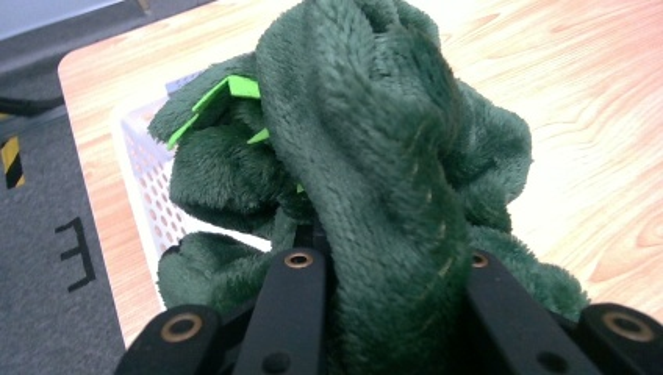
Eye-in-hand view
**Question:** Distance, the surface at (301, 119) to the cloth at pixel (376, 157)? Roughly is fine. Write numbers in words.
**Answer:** twenty millimetres

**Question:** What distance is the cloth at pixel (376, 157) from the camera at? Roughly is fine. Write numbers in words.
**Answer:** sixty-eight millimetres

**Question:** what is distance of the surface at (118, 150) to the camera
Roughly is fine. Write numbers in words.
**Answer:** two hundred forty-five millimetres

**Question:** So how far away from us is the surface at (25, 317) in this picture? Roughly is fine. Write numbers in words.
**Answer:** eight hundred forty-nine millimetres

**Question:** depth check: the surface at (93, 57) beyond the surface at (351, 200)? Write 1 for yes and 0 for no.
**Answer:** 1

